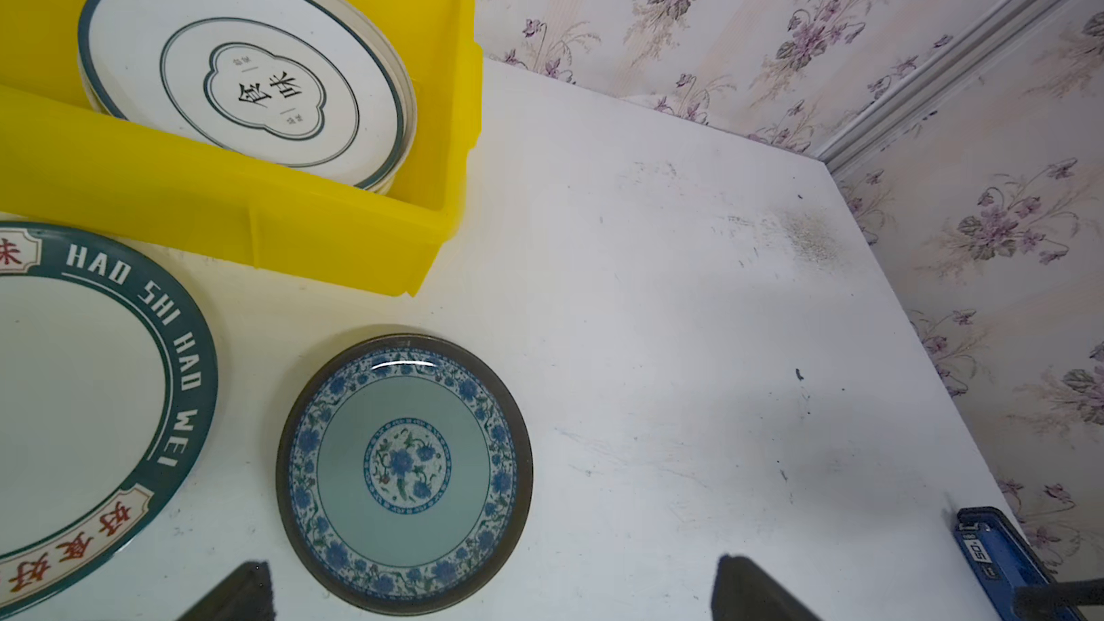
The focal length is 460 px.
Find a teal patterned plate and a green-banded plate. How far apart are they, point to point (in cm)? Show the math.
Teal patterned plate: pixel (404, 474), depth ≈ 27.7 cm
Green-banded plate: pixel (15, 431), depth ≈ 21.8 cm
Offset across the image ≈ 17.8 cm
Depth offset = 27.7 - 21.8 = 5.9 cm
Total distance = sqrt(offset across the image^2 + depth offset^2) = sqrt(17.8^2 + 5.9^2) = 18.8 cm
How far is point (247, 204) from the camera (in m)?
0.239
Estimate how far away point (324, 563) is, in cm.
23.4
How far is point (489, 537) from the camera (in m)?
0.274
